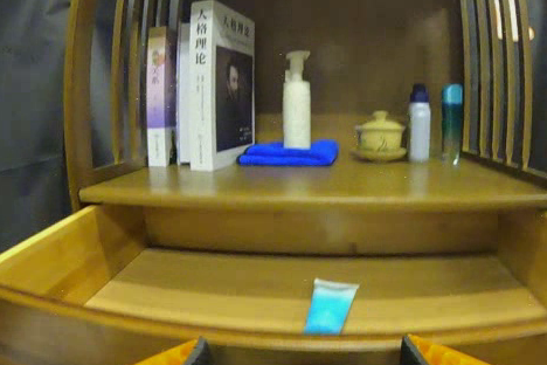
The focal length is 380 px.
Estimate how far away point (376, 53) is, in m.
0.669
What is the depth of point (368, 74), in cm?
67.9
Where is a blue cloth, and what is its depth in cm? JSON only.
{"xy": [263, 153], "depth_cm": 56.8}
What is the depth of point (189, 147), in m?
0.543
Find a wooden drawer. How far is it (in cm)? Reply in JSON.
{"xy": [91, 297], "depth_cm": 34.9}
